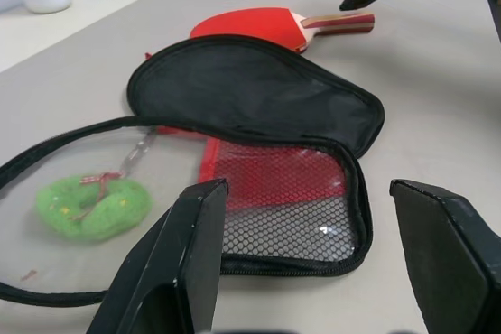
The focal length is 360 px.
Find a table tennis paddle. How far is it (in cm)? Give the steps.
Position in the image: (278, 25)
Opposite edges: (197, 25), (349, 33)
Apparent size = sqrt((349 - 197)^2 + (33 - 25)^2) = 152 px
Real size ≈ 20.4 cm
Depth = focal length * real size / apparent size = 360 * 20.4 / 152 = 48.3 cm
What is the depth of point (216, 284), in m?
0.082
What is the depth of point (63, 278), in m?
0.209
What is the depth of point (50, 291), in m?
0.203
